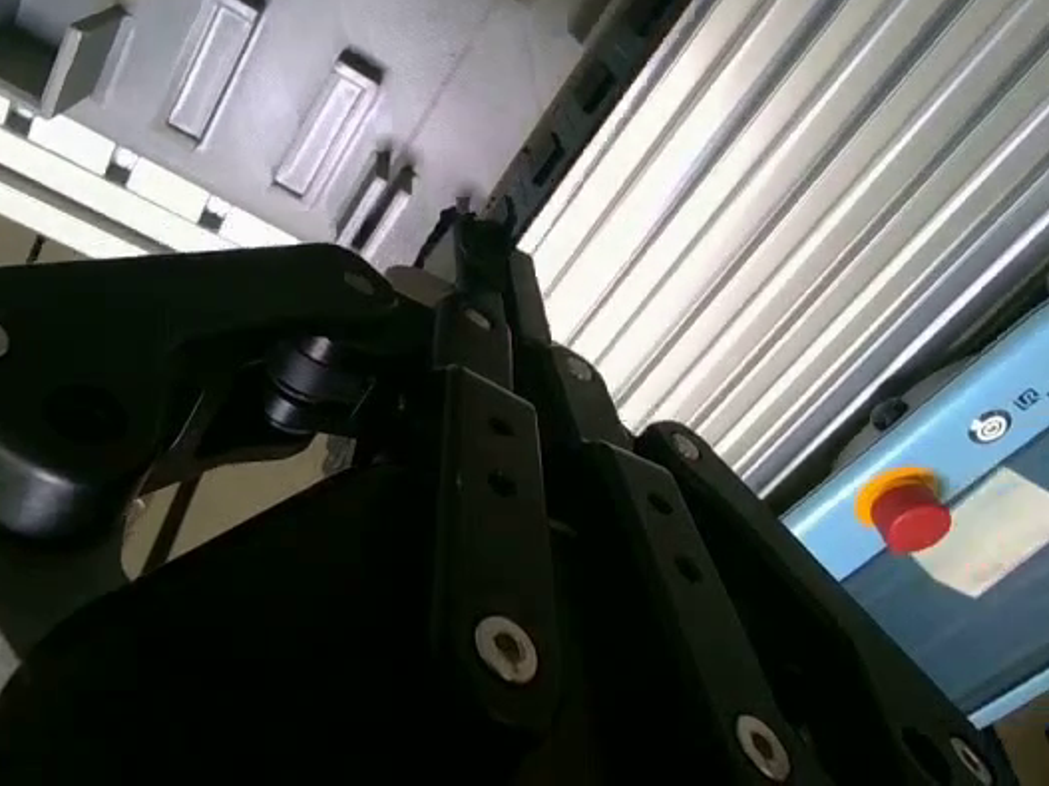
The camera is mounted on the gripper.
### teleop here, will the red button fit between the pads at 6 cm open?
Yes.

